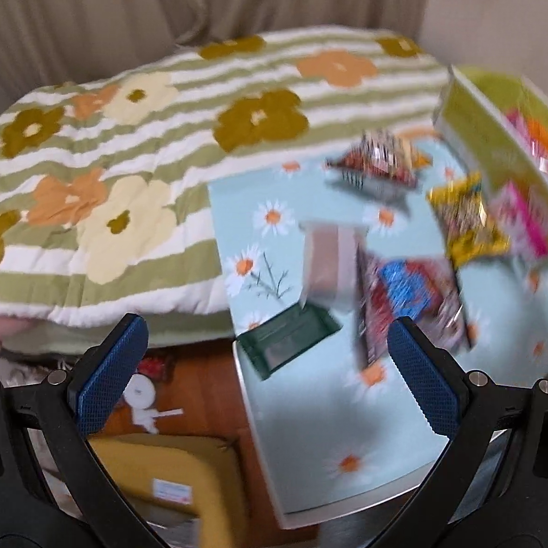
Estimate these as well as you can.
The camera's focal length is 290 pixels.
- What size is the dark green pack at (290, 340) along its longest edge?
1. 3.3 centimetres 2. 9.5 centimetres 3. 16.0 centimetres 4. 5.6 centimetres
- 2
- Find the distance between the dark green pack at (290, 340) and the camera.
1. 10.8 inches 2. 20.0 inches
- 1
